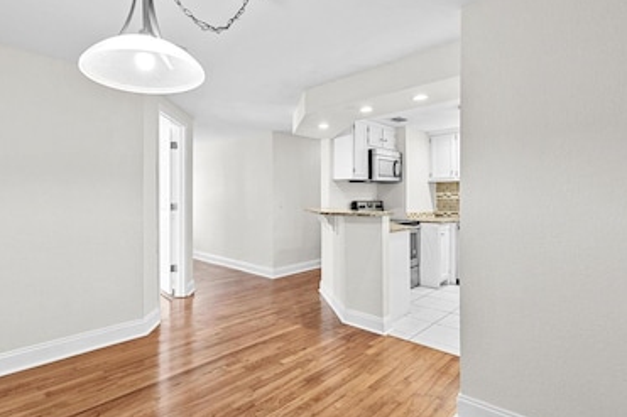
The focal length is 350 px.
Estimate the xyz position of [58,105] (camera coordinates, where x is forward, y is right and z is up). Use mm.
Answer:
(2407, -1962, 788)

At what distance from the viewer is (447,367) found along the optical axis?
268cm

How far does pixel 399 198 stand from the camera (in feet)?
18.9

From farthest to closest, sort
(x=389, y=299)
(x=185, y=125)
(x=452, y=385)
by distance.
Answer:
(x=185, y=125) > (x=389, y=299) > (x=452, y=385)

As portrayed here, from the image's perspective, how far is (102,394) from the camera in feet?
6.70

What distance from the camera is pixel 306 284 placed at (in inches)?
199

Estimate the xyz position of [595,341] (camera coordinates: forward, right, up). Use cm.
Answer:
(176, 122, -59)

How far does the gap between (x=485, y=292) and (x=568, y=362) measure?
0.42 meters

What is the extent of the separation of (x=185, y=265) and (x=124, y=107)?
208 cm

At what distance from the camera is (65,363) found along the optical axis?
2379mm

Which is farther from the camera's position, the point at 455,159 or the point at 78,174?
the point at 455,159

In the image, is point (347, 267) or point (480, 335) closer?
point (480, 335)

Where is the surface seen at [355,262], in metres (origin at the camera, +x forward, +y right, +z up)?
(3.50, 0.35, -0.51)

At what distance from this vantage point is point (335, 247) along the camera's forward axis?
3932 mm

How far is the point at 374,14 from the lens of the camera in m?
2.10

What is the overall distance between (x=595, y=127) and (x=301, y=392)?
2.06 metres

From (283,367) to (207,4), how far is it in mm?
2388

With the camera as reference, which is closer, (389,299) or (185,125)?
(389,299)

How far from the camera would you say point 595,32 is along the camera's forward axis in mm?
1728

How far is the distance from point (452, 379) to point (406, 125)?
385 centimetres

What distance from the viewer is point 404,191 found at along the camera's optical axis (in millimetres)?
5720

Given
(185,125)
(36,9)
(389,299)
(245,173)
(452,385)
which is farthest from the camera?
(245,173)

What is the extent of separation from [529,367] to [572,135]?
44.4 inches
